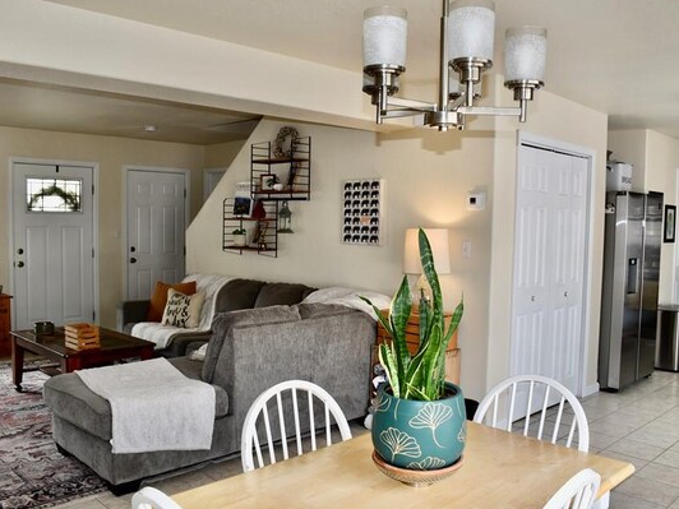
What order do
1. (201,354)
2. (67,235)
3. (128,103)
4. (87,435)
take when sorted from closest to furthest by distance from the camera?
(87,435)
(201,354)
(128,103)
(67,235)

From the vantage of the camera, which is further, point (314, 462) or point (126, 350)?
point (126, 350)

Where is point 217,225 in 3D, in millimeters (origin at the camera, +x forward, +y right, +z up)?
(6792, -1271, 306)

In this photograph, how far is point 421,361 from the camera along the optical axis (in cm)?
175

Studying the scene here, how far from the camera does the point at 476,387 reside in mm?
4343

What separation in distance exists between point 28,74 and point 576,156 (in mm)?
3900

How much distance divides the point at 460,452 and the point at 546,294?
10.8 ft

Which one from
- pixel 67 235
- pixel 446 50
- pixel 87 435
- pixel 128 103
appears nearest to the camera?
pixel 446 50

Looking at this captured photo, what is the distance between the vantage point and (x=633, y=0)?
8.98ft

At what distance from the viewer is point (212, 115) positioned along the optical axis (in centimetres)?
606

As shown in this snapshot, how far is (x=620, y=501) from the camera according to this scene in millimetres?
3320

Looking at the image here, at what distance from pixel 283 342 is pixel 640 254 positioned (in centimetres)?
353

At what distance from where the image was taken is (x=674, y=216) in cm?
702

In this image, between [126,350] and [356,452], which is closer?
[356,452]

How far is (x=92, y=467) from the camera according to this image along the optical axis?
342cm

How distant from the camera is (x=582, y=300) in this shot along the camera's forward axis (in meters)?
5.29

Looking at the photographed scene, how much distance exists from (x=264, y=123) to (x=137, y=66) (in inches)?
119

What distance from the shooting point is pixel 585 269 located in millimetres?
5272

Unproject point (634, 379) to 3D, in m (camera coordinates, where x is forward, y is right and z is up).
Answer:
(5.71, 2.60, -1.10)

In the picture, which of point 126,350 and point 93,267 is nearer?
point 126,350

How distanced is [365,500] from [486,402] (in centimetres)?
83

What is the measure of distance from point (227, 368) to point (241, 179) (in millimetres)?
3199

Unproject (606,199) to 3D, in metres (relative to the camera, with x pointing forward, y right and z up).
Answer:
(5.61, 2.30, 0.47)
